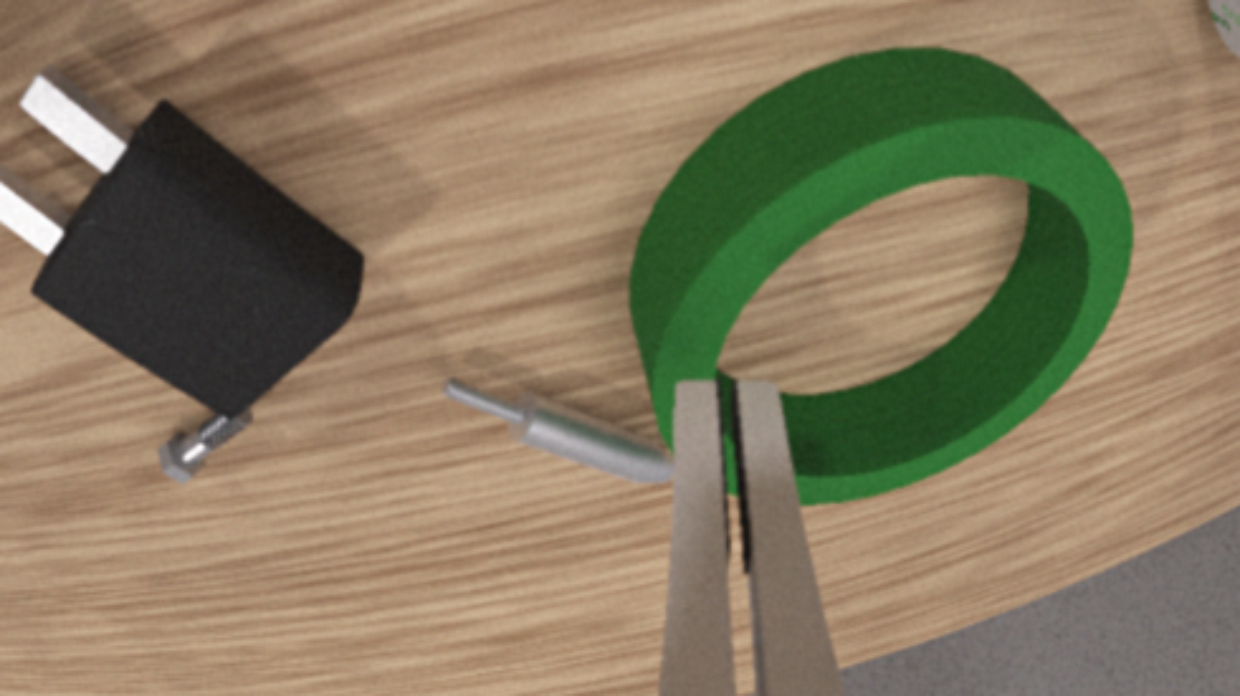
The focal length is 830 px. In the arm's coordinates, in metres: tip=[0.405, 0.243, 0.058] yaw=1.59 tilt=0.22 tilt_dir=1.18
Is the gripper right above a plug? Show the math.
Plug: pixel (570, 434)
Where the gripper would land: (698, 314)
Offset right in the image ≈ -0.021 m
Offset up in the image ≈ -0.045 m
Image right, in the arm's axes = (cos(yaw), sin(yaw)) = (cos(1.59), sin(1.59)) = (-0.019, 1.000)
Image up, in the arm's axes = (-sin(yaw), cos(yaw)) = (-1.000, -0.019)
Move = offset right × image right + offset up × image up = -0.021 × (-0.019, 1.000) + (-0.045) × (-1.000, -0.019) = (0.045, -0.020) m
Target = tip + move = (0.405, 0.243) + (0.045, -0.020) = (0.450, 0.223) m
Length of the move = √(0.045² + (-0.020)²) = 0.049 m
Lined up (within 0.02 m)? 0.049 ≥ 0.02, so no
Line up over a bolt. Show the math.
Bolt: pixel (198, 444)
Where the gripper would land: (698, 314)
Offset right in the image ≈ -0.099 m
Offset up in the image ≈ -0.038 m
Image right, in the arm's axes = (cos(yaw), sin(yaw)) = (cos(1.59), sin(1.59)) = (-0.019, 1.000)
Image up, in the arm's axes = (-sin(yaw), cos(yaw)) = (-1.000, -0.019)
Move = offset right × image right + offset up × image up = -0.099 × (-0.019, 1.000) + (-0.038) × (-1.000, -0.019) = (0.040, -0.098) m
Target = tip + move = (0.405, 0.243) + (0.040, -0.098) = (0.445, 0.145) m
Length of the move = √(0.040² + (-0.098)²) = 0.106 m
Lined up before moving (within 0.02 m)? 0.106 ≥ 0.02, so no
